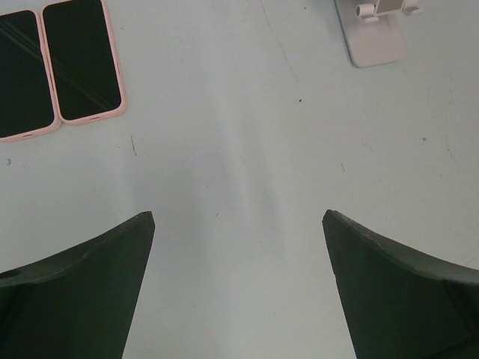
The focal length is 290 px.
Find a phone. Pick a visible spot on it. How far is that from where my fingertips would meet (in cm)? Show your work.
Where the fingertips would meet: at (238, 216), depth ≈ 14.9 cm
Phone: at (88, 89), depth ≈ 32.5 cm
Forward = object depth - fingertip depth = 32.5 - 14.9 = 17.6 cm
Right of the fingertips ≈ -17.0 cm
Down from the fingertips ≈ -12.1 cm
Distance = √(forward² + right² + down²) = √(17.6² + (-17.0)² + (-12.1)²) = 27.3 cm
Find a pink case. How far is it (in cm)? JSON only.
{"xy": [122, 108], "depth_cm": 32.6}
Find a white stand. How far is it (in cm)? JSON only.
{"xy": [373, 34], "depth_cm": 35.0}
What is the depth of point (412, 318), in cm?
7.6
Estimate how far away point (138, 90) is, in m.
0.336
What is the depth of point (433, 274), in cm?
7.3
